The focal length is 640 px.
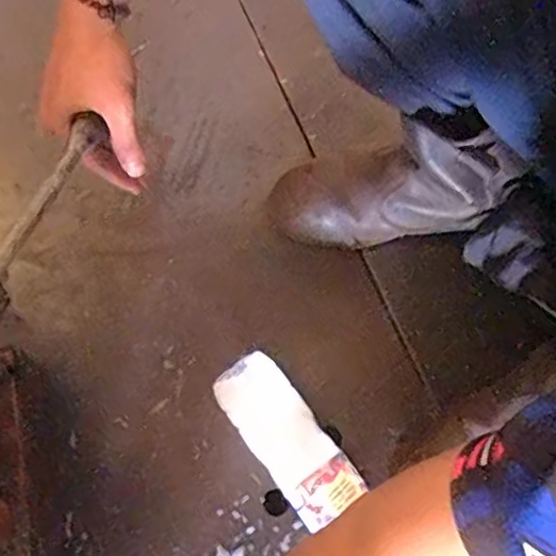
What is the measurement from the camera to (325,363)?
663 millimetres

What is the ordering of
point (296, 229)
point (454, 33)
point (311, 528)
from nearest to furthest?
point (454, 33)
point (311, 528)
point (296, 229)

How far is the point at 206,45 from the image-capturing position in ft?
2.566

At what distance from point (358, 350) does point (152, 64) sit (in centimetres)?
42.1

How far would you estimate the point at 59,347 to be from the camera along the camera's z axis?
2.118ft

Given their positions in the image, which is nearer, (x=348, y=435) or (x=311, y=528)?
(x=311, y=528)

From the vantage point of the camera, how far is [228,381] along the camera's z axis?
0.606 m

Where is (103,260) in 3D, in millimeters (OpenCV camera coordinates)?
(-188, -19, 689)

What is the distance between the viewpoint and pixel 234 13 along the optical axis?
797 millimetres

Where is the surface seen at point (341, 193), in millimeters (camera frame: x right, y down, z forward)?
(67, -89, 670)

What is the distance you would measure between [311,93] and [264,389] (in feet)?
1.210

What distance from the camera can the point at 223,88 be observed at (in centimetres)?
77.2

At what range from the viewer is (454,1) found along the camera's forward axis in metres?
0.425

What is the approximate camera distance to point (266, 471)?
619 mm

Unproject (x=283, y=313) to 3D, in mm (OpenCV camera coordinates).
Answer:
(6, 37, 673)

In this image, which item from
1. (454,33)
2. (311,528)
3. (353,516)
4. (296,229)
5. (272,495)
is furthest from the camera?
(296,229)

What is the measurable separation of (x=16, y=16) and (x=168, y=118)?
0.313 meters

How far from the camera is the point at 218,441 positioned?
2.062 feet

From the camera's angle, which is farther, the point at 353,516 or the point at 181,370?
the point at 181,370

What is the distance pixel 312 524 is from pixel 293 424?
89mm

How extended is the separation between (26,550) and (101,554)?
81 millimetres

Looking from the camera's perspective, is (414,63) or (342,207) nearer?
(414,63)

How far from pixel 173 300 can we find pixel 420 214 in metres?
0.271
